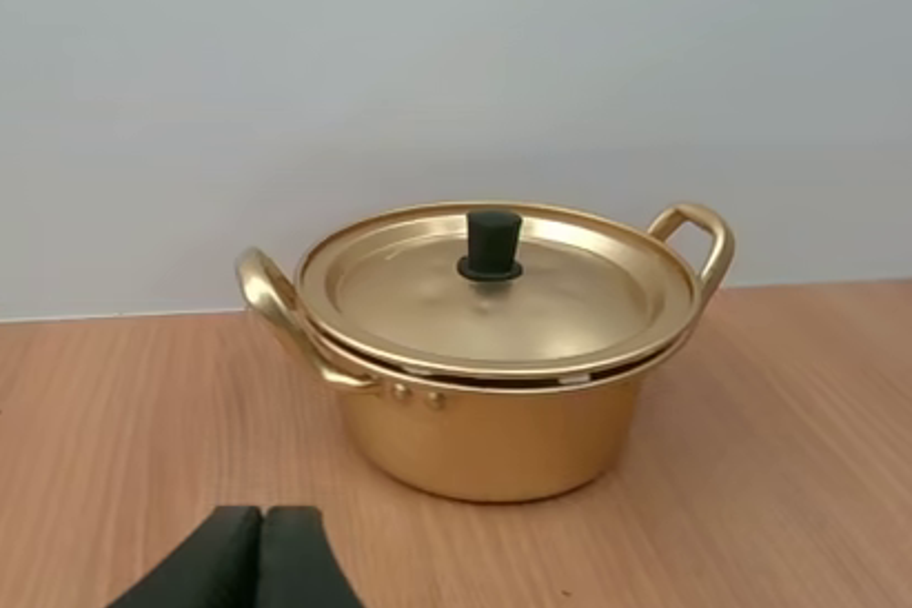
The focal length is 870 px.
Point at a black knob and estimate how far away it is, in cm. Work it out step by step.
Pixel: (493, 247)
Edges: (490, 209), (490, 282)
Size in pixels = 282 − 209 = 73 px
Actual size ≈ 3.1 cm
Depth = focal length × actual size ÷ size in pixels = 870 × 3.1 ÷ 73 = 36.9 cm
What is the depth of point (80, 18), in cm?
42.0
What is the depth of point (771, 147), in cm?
48.7
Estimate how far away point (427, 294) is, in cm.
35.2
